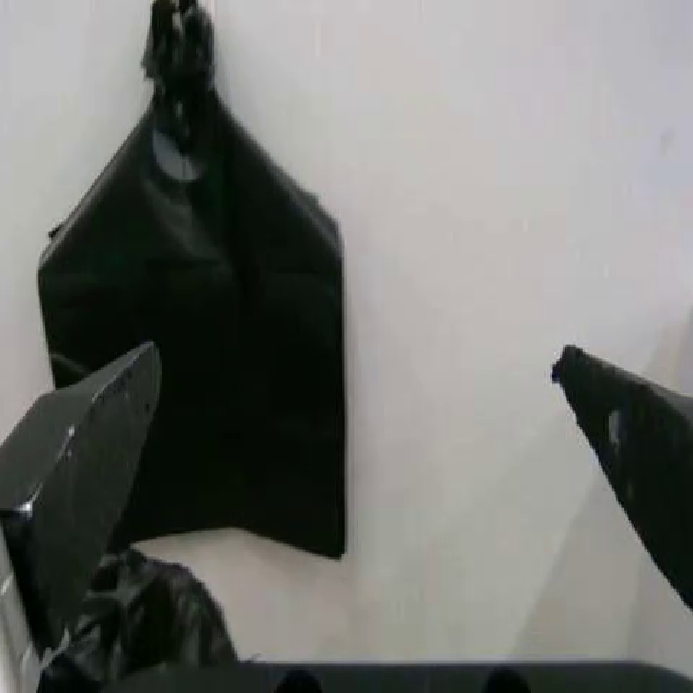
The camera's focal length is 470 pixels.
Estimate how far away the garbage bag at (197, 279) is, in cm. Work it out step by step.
True size ≈ 29.6 cm
Opposite edges: (39, 283), (341, 276)
Apparent size = √((341 − 39)² + (283 − 276)²) = 302 px
Distance = focal length × true size ÷ apparent size = 470 × 29.6 ÷ 302 = 46.1 cm
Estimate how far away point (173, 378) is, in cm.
49.0
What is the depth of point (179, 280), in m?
0.466
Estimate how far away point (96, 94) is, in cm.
46.1
